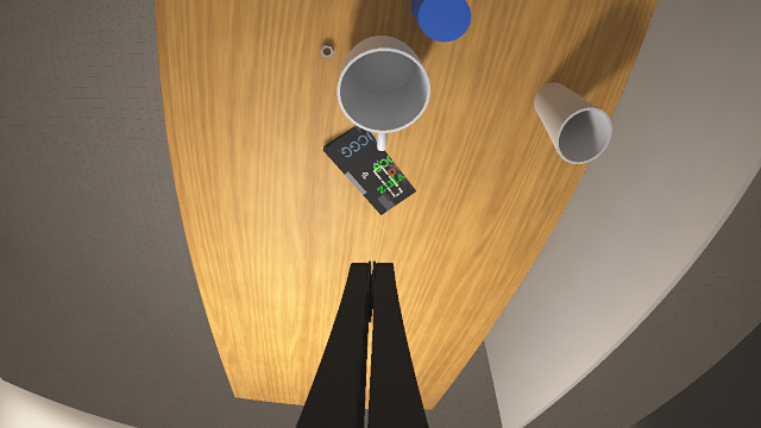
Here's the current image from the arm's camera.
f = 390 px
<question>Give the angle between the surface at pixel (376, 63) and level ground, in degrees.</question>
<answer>0°.</answer>
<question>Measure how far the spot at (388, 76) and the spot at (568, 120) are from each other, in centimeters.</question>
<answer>23.1 cm.</answer>
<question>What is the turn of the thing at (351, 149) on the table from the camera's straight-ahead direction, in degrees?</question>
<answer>31°.</answer>
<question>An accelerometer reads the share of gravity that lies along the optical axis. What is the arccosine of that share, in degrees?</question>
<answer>40°.</answer>
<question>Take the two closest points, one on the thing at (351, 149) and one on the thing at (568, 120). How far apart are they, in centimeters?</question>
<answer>19.2 cm.</answer>
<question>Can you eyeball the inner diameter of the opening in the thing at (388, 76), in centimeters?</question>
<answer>8.3 cm.</answer>
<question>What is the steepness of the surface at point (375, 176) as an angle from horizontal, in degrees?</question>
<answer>10°.</answer>
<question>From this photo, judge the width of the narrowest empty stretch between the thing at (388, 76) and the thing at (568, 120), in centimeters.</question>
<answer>14.1 cm.</answer>
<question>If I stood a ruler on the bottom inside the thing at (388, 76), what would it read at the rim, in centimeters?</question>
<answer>7.7 cm.</answer>
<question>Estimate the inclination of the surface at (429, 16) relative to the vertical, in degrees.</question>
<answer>90°.</answer>
